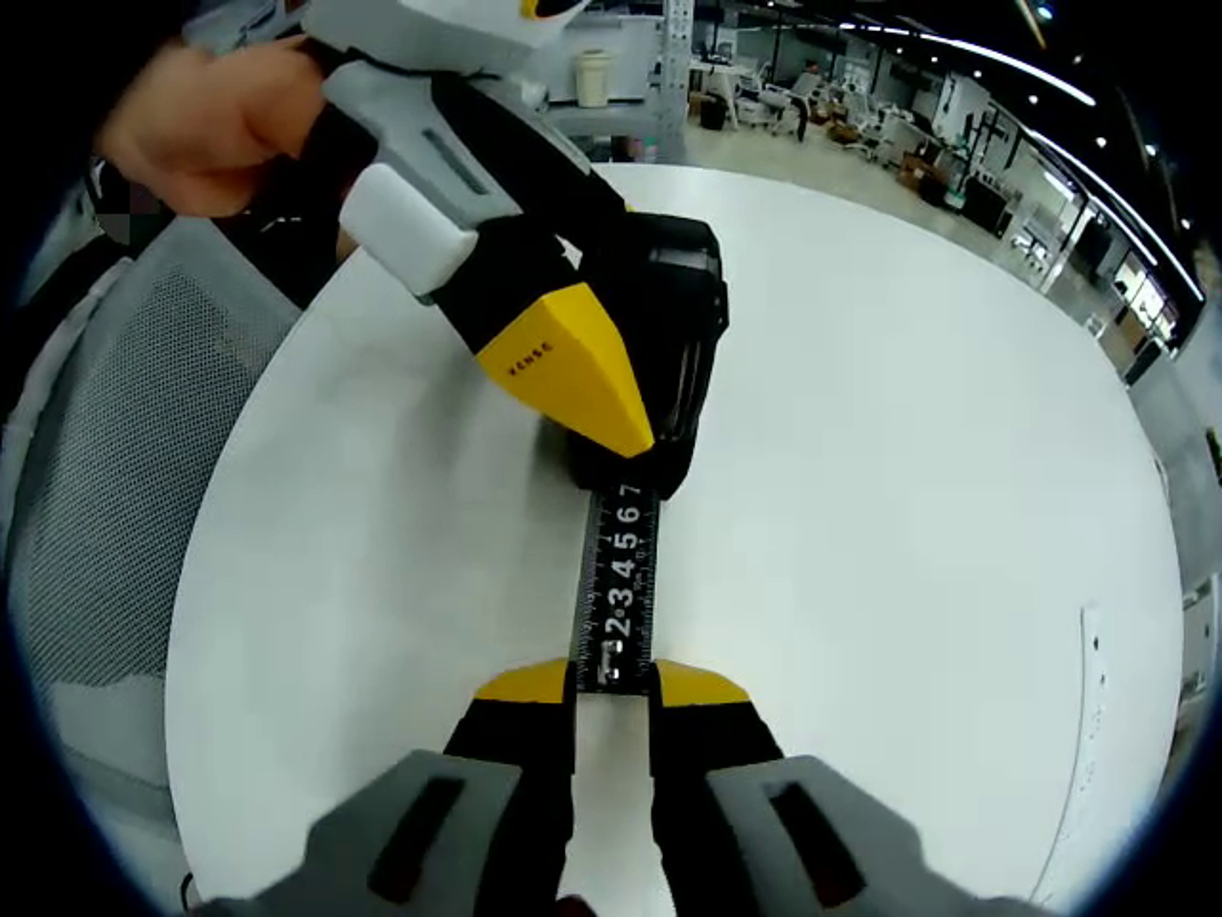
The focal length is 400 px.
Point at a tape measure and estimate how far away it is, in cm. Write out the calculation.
Position in the image: (613, 629)
Endpoints: (578, 587), (654, 592)
Span in pixels = sqrt((654 - 578)^2 + (592 - 587)^2) = 76 px
Physical span: about 2.4 cm
Distance from the camera = focal length * physical span / span in pixels = 400 * 2.4 / 76 = 12.6 cm
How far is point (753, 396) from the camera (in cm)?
18.5
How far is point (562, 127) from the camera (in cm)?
62.4
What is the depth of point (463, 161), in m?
0.068
